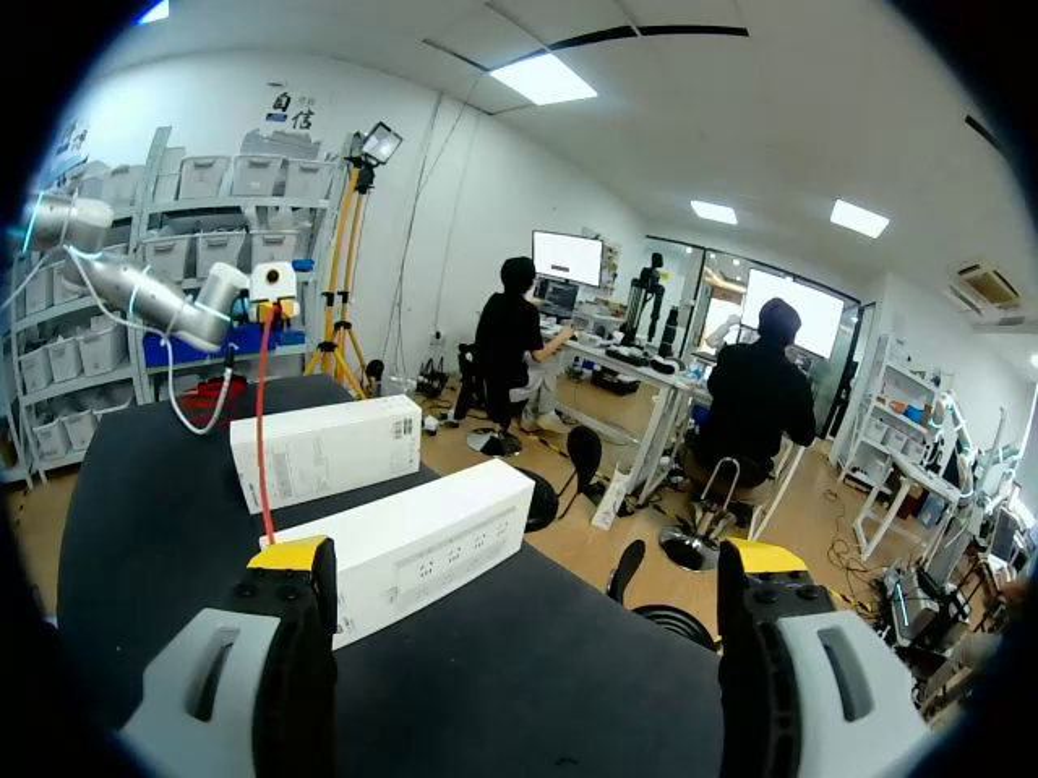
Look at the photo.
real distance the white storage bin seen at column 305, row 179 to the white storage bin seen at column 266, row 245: 43.4 cm
